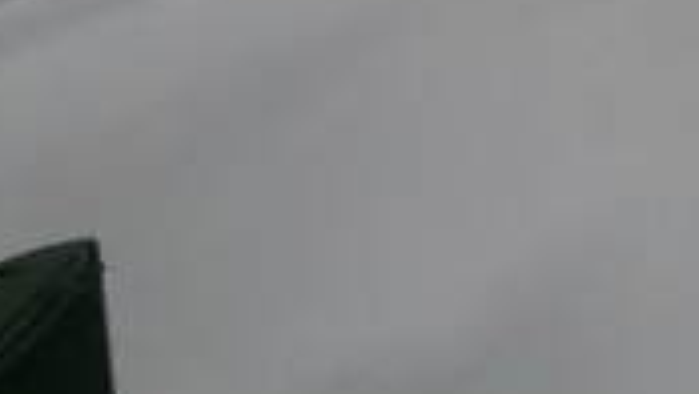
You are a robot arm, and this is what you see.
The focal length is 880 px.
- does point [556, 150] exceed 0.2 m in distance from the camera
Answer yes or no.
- no
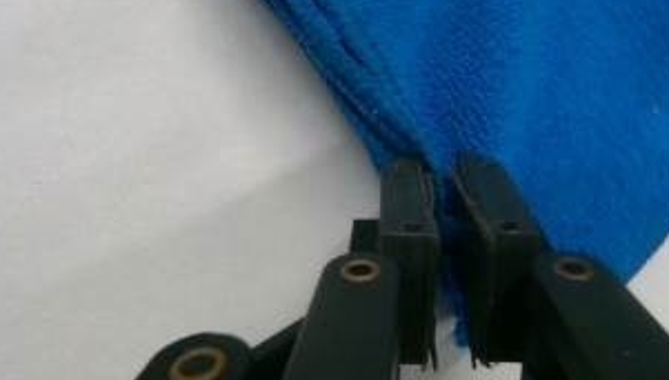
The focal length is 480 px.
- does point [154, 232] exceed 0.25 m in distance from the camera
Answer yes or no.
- no
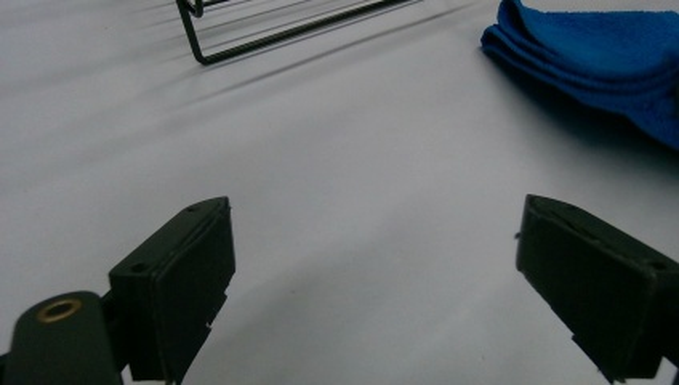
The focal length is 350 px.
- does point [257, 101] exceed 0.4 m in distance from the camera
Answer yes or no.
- no
